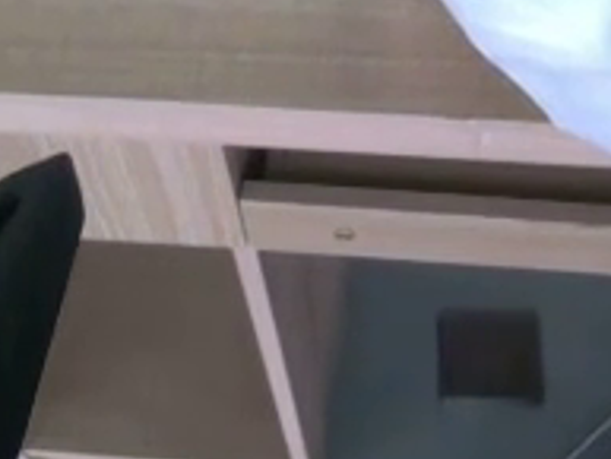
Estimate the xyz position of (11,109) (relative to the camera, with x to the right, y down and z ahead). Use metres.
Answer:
(-0.131, -0.053, 0.479)

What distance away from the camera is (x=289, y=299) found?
2.536 feet

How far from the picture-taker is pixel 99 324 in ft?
3.519

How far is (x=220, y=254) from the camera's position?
3.634 ft

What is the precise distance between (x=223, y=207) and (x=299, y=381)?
0.308m

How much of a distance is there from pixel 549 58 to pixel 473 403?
78.1 centimetres

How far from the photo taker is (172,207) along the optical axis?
0.566 meters

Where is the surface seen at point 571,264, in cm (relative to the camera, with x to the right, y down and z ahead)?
(15.1, 2.1, 58.1)

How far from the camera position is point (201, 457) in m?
0.992

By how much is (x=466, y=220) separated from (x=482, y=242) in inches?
0.95

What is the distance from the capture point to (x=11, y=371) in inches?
4.36

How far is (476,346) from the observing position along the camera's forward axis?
1.161m

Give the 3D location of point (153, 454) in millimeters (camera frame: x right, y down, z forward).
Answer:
(-141, 214, 996)

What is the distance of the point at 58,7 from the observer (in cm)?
50.1

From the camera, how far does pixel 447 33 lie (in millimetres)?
481

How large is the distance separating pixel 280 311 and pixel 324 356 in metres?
0.287

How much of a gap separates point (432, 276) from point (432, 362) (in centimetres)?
11.0
